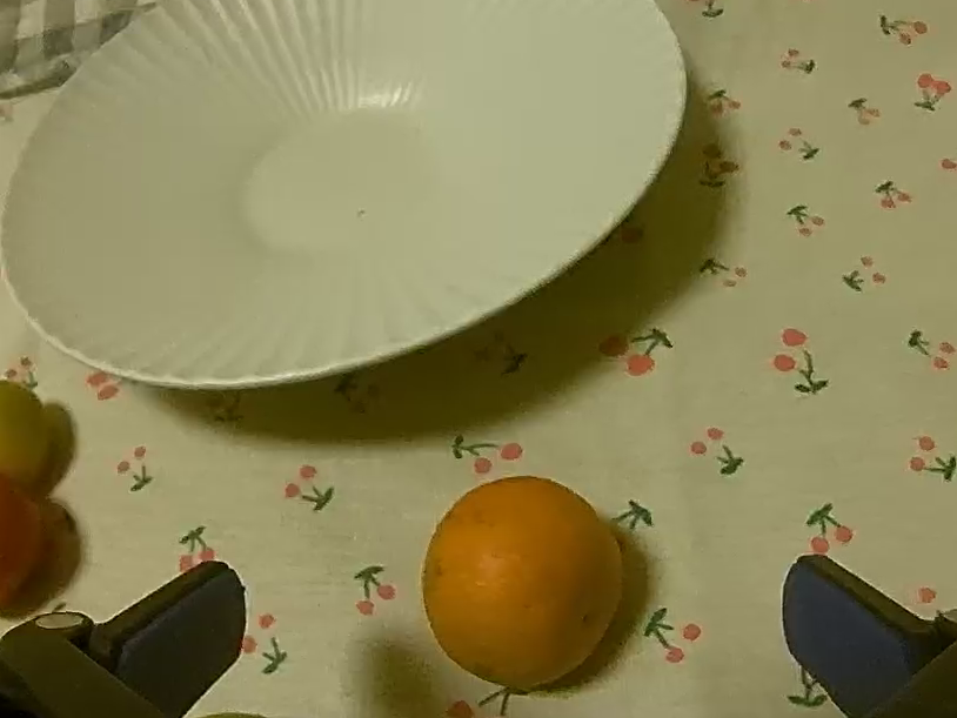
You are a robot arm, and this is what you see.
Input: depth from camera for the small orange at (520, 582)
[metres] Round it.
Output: I'd estimate 0.16 metres.
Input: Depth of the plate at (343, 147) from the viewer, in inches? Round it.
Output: Around 11 inches.
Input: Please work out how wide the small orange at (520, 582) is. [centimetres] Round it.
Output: I'd put it at 4 centimetres.
